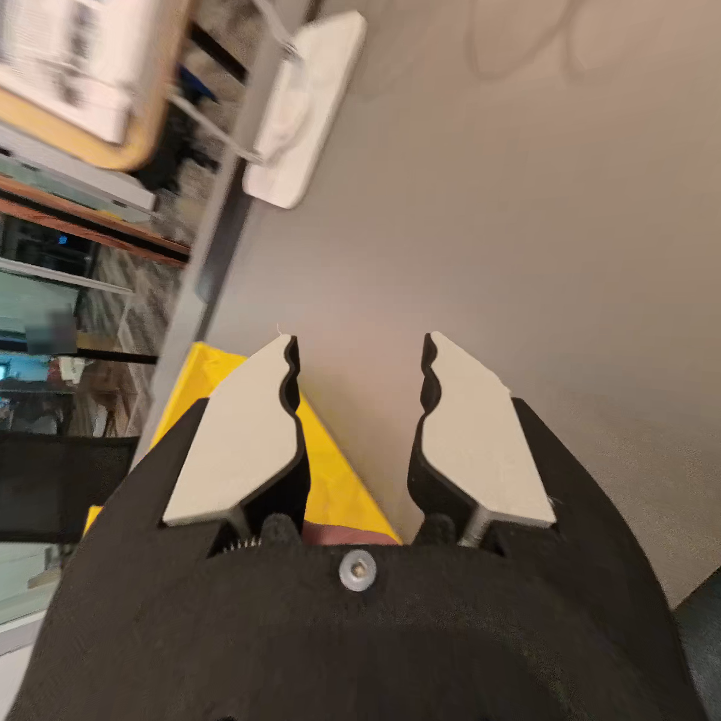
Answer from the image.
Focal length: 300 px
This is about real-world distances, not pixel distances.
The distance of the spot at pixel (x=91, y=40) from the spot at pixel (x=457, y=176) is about 35.2cm.
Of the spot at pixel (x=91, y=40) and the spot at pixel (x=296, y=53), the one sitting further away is the spot at pixel (x=296, y=53).
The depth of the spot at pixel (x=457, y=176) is 24.9cm.
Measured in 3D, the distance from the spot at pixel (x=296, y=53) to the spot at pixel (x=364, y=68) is 13.2cm.
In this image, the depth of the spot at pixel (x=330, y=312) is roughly 33.2cm.
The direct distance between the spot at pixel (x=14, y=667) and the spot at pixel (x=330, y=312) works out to 557.1cm.
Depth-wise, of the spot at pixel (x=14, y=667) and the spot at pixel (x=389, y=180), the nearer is the spot at pixel (x=389, y=180).
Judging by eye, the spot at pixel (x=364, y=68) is 33.5cm from the camera.
